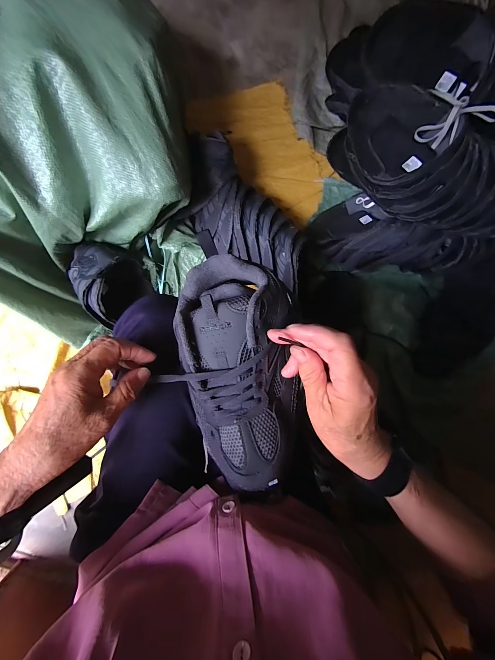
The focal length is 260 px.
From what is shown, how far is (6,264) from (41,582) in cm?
78.0

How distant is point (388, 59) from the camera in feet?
1.74

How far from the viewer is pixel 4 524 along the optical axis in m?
0.20

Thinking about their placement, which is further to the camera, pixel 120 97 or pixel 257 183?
pixel 257 183

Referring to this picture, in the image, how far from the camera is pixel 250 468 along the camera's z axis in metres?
0.26

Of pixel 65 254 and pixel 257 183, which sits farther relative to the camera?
pixel 257 183

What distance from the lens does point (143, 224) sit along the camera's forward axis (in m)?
0.54

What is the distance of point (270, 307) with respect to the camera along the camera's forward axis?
26.2cm

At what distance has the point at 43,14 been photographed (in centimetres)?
38.5

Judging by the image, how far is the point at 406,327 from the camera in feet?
2.68

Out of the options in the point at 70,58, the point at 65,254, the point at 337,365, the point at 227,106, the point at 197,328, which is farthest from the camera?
the point at 227,106

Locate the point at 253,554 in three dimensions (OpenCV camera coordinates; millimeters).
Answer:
(5, 196, 229)

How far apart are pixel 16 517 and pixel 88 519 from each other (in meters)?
0.12

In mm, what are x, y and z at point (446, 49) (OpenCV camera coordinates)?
(375, -529, 495)

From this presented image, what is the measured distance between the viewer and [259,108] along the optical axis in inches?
31.08

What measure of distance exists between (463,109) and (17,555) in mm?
1441

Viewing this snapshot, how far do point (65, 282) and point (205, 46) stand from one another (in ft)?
2.61

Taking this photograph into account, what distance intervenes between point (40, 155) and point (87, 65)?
15.8 centimetres

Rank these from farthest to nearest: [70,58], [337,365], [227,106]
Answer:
[227,106] > [70,58] > [337,365]

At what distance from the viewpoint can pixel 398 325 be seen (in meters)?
0.82

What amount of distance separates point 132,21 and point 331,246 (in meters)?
0.58

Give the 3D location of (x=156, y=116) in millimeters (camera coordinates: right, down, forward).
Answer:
(-159, -372, 456)
